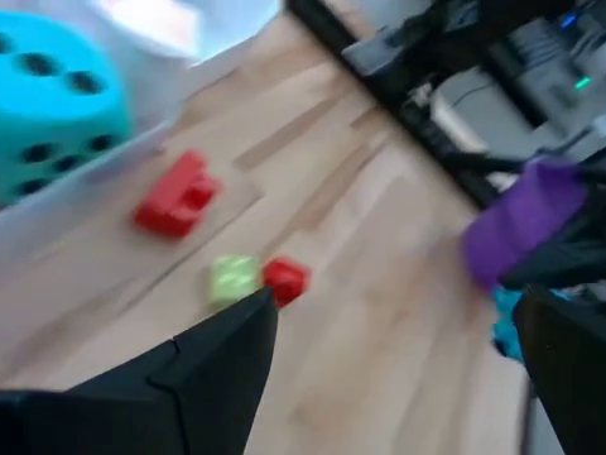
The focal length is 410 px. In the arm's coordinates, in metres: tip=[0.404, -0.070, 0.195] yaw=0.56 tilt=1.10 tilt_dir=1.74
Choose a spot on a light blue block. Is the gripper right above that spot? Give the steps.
Light blue block: pixel (39, 100)
Spot straight below the gripper: (172, 426)
Error right in the picture ≈ -0.123 m
Error up in the picture ≈ 0.129 m
Picture right, in the arm's axes = (cos(yaw), sin(yaw)) = (cos(0.56), sin(0.56)) = (0.847, 0.531)
Picture up, in the arm's axes = (-sin(yaw), cos(yaw)) = (-0.531, 0.847)
Move = error right * picture right + error up * picture up = -0.123 * (0.847, 0.531) + 0.129 * (-0.531, 0.847) = (-0.173, 0.044) m
Target = tip + move = (0.404, -0.070) + (-0.173, 0.044) = (0.231, -0.026) m
Length of the move = sqrt((-0.173)^2 + 0.044^2) = 0.179 m
Lined up (within 0.02 m)? 0.179 >= 0.02, so no
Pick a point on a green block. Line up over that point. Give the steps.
Green block: pixel (235, 282)
Spot straight below the gripper: (172, 426)
Error right in the picture ≈ 0.015 m
Error up in the picture ≈ 0.096 m
Picture right, in the arm's axes = (cos(yaw), sin(yaw)) = (cos(0.56), sin(0.56)) = (0.847, 0.531)
Picture up, in the arm's axes = (-sin(yaw), cos(yaw)) = (-0.531, 0.847)
Move = error right * picture right + error up * picture up = 0.015 * (0.847, 0.531) + 0.096 * (-0.531, 0.847) = (-0.038, 0.089) m
Target = tip + move = (0.404, -0.070) + (-0.038, 0.089) = (0.366, 0.019) m
Length of the move = sqrt((-0.038)^2 + 0.089^2) = 0.097 m
Lined up before moving (within 0.02 m)? 0.097 >= 0.02, so no
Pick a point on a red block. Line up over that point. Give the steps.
Red block: pixel (171, 209)
Spot straight below the gripper: (172, 426)
Error right in the picture ≈ -0.043 m
Error up in the picture ≈ 0.132 m
Picture right, in the arm's axes = (cos(yaw), sin(yaw)) = (cos(0.56), sin(0.56)) = (0.847, 0.531)
Picture up, in the arm's axes = (-sin(yaw), cos(yaw)) = (-0.531, 0.847)
Move = error right * picture right + error up * picture up = -0.043 * (0.847, 0.531) + 0.132 * (-0.531, 0.847) = (-0.107, 0.089) m
Target = tip + move = (0.404, -0.070) + (-0.107, 0.089) = (0.297, 0.019) m
Length of the move = sqrt((-0.107)^2 + 0.089^2) = 0.139 m
Lined up before moving (within 0.02 m)? 0.139 >= 0.02, so no
